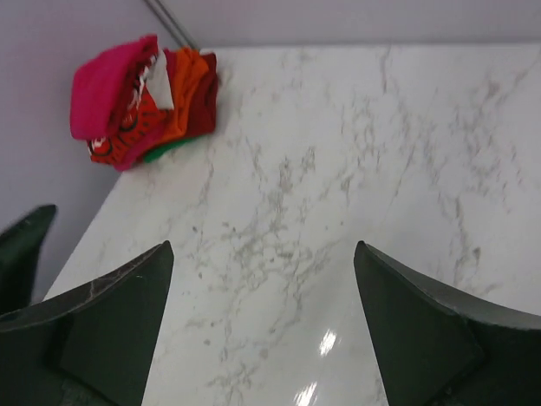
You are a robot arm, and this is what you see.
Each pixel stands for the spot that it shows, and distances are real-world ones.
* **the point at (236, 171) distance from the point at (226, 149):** 2.5 inches
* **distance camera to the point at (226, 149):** 25.4 inches
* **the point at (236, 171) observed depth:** 23.9 inches
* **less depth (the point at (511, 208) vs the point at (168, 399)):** the point at (511, 208)
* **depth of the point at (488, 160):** 16.7 inches
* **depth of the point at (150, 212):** 26.0 inches
